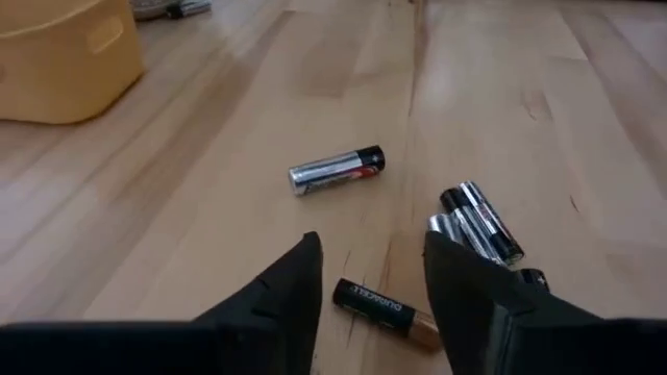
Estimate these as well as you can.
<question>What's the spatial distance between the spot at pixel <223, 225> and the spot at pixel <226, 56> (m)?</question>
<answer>0.173 m</answer>
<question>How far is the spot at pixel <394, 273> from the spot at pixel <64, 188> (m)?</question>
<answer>0.171 m</answer>
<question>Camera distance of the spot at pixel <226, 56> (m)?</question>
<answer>0.272 m</answer>
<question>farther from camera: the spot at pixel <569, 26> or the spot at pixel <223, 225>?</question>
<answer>the spot at pixel <569, 26></answer>
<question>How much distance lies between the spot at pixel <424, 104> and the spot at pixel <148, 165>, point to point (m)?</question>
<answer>0.173 m</answer>
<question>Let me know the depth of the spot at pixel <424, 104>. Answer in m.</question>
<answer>0.226 m</answer>
